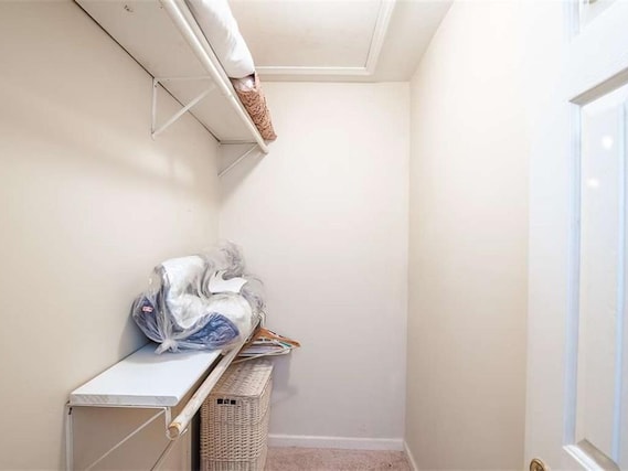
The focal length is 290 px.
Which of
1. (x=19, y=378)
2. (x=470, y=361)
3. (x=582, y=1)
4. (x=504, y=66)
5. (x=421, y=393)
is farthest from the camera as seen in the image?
(x=421, y=393)

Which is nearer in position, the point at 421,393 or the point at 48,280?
the point at 48,280

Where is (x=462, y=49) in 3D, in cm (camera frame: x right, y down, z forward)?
(61, -76, 118)

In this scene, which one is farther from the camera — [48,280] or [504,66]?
[504,66]

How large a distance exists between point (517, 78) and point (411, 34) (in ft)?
2.91

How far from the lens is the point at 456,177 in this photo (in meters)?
1.23

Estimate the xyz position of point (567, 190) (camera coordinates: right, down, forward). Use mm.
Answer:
(460, -82, 521)

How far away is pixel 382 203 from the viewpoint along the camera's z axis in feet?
6.29

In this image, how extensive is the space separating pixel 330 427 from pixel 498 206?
5.76ft

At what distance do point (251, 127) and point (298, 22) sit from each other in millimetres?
568

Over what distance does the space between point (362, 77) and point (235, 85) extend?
990 mm

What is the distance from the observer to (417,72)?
5.76 feet

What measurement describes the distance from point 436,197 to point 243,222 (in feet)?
3.95

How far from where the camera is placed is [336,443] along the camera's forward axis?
190 cm

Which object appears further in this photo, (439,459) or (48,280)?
(439,459)

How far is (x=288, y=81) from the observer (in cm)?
193

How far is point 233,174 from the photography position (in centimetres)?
195

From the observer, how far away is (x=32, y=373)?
680 mm

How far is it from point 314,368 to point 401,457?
30.2 inches

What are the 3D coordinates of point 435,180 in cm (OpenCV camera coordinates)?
(62, -28, 147)

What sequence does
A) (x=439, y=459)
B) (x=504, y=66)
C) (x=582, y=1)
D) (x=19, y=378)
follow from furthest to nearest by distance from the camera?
(x=439, y=459) → (x=504, y=66) → (x=19, y=378) → (x=582, y=1)

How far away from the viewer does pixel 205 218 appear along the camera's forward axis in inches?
68.0

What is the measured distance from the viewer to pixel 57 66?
0.74m
